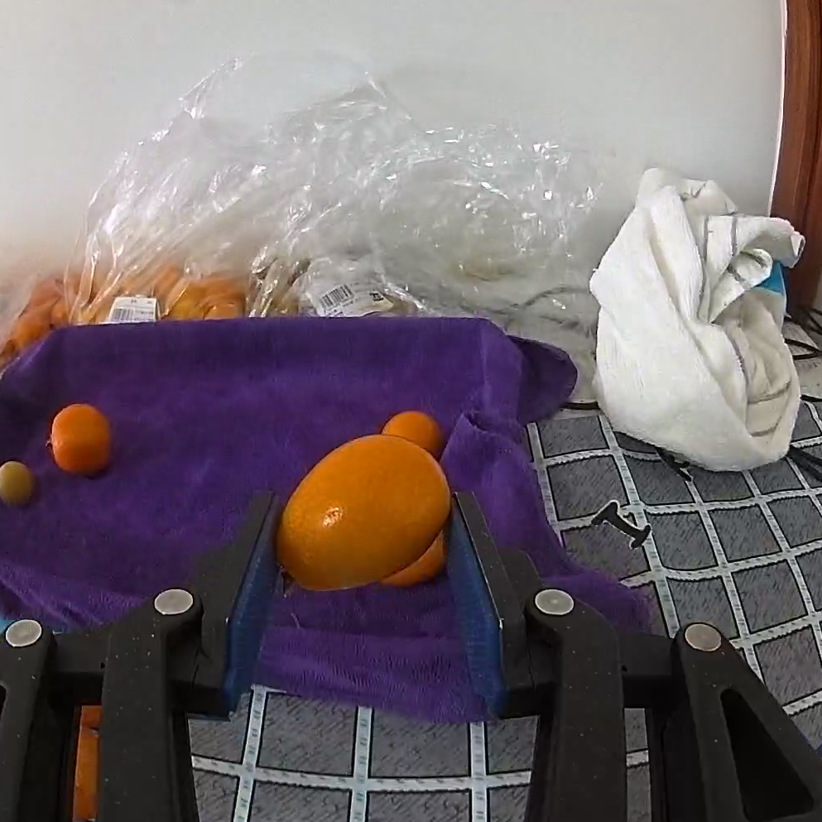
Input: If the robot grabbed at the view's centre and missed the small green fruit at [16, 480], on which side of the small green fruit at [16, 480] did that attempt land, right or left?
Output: Right
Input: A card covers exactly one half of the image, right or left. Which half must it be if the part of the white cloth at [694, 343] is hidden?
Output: Right
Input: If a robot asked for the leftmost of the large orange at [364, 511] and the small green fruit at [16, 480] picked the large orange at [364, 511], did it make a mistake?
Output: Yes
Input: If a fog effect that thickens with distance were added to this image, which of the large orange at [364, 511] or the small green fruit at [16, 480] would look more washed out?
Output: The small green fruit
